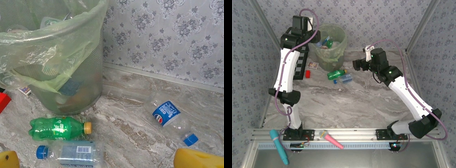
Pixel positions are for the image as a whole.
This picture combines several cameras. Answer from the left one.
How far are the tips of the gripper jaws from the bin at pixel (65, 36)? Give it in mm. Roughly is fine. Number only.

201

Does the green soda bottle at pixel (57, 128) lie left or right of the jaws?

left

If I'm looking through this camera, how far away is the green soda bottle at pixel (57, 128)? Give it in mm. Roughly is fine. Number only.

392

